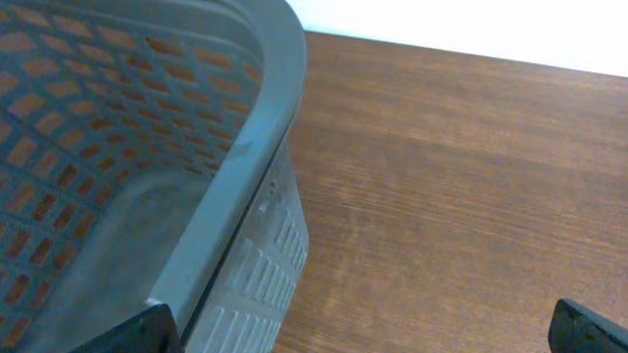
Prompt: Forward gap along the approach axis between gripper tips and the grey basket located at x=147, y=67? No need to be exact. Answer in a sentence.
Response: Moving straight along its axis, the tool tip reaches the level of the grey basket located at x=147, y=67 after 21 cm.

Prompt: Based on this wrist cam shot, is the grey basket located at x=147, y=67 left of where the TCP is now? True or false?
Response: true

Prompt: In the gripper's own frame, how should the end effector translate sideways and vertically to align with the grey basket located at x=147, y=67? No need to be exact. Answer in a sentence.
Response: The sideways and vertical offset from the gripper's axis to the grey basket located at x=147, y=67 is 15 cm to the left and 3 cm up.

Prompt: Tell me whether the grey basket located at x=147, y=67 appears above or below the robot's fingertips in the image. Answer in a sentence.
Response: The grey basket located at x=147, y=67 appears above the robot's fingertips in the image.

